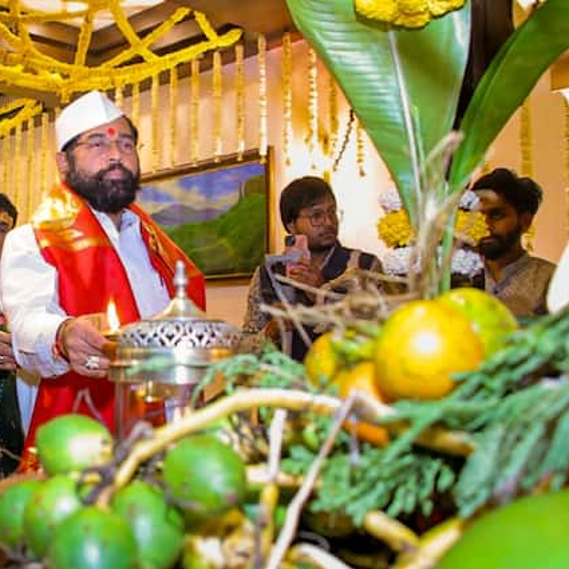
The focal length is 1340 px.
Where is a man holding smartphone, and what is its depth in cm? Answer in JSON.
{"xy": [301, 264], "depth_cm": 424.9}
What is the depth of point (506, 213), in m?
4.092
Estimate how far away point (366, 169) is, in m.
5.885
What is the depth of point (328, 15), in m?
2.561
